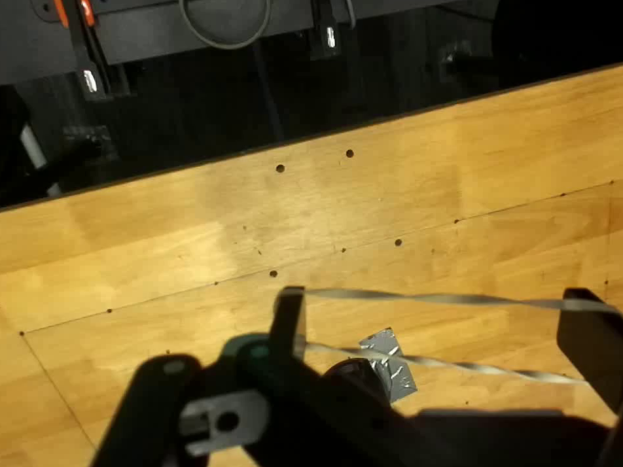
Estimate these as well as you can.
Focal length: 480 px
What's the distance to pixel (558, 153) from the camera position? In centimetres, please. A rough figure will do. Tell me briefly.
Pixel (558, 153) appears at a camera distance of 59 centimetres.

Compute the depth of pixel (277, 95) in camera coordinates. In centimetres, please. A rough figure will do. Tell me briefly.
Pixel (277, 95) appears at a camera distance of 145 centimetres.

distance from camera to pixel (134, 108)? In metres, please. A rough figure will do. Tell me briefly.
The range from the camera to pixel (134, 108) is 1.43 metres.

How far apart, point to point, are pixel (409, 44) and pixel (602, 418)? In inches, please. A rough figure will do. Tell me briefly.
Pixel (602, 418) lies at a distance from pixel (409, 44) of about 44 inches.

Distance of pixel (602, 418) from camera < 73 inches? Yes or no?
yes

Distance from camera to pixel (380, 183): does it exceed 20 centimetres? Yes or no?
yes

